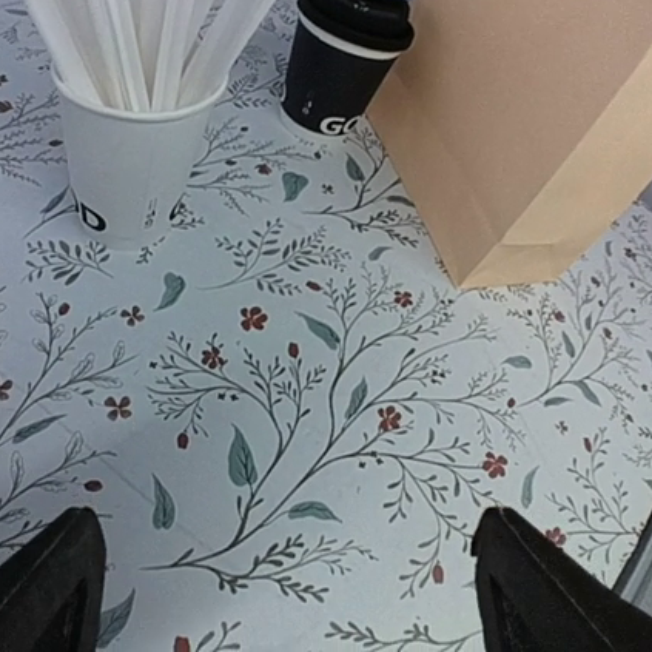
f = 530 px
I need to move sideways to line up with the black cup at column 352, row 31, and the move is 41 millimetres right.
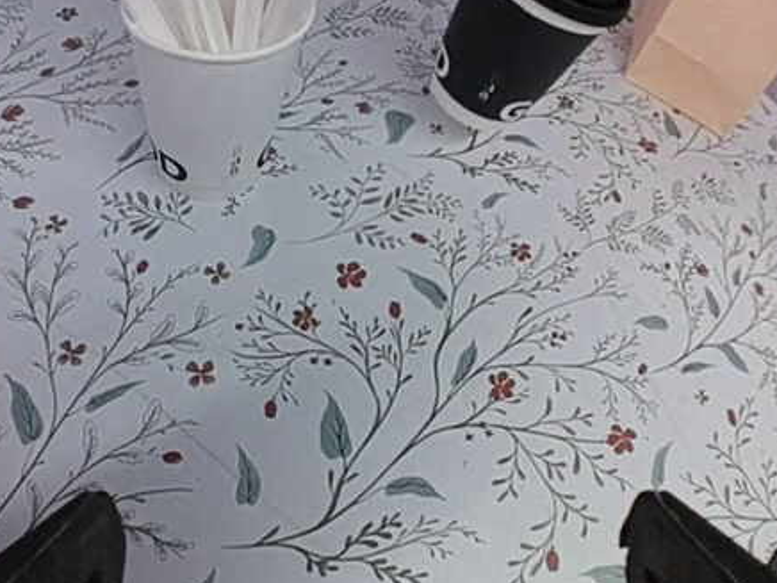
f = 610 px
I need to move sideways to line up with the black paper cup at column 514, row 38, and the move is 70 millimetres right.
